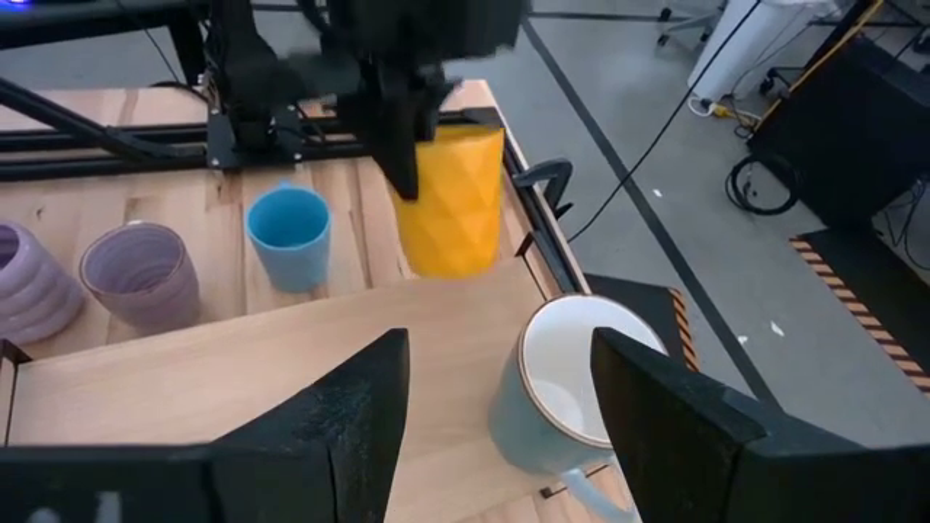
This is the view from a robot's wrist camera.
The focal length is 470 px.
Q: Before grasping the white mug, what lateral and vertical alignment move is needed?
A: right 39 millimeters / down 128 millimeters
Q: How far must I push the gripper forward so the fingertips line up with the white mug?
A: approx. 116 millimeters
